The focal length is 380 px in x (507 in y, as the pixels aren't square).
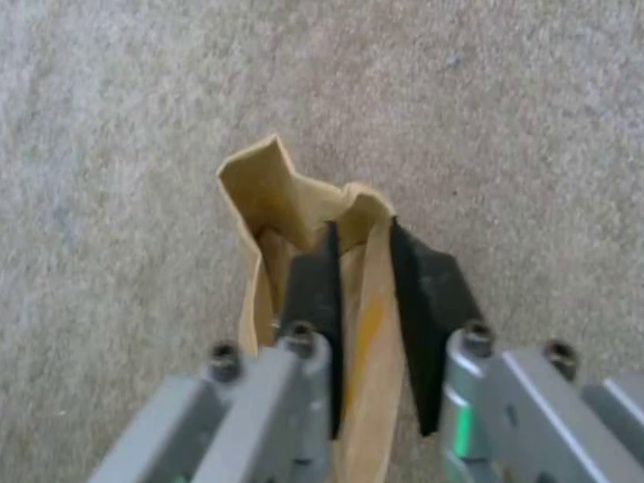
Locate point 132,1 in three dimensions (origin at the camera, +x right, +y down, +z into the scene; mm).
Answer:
(-151, -144, 312)

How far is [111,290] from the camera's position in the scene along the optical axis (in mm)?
266

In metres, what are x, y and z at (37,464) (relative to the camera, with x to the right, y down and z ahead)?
(-0.192, 0.113, 0.259)

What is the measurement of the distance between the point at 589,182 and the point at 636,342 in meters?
0.059

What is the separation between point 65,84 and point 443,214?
0.311 metres

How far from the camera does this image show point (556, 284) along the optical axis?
0.178 m

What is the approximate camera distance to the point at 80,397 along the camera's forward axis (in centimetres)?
25.8

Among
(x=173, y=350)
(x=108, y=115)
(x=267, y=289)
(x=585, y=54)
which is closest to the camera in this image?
(x=267, y=289)

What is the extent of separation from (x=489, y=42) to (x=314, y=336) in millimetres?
186

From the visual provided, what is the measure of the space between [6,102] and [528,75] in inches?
16.11

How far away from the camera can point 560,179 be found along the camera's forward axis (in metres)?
0.187

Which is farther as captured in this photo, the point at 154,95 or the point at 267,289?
the point at 154,95

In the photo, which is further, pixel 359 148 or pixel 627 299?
pixel 359 148

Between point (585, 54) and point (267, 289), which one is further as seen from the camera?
point (585, 54)

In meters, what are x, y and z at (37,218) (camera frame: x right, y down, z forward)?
(-0.220, -0.013, 0.302)

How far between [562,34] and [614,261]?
0.309 ft

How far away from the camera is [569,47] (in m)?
0.197

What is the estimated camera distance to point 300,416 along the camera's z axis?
79 mm

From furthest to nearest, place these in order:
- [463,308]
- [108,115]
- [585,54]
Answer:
[108,115] > [585,54] > [463,308]

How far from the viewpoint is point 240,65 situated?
0.871 ft

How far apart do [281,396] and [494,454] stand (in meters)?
0.047

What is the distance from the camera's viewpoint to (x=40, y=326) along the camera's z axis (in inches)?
11.04

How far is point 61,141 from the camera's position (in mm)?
309
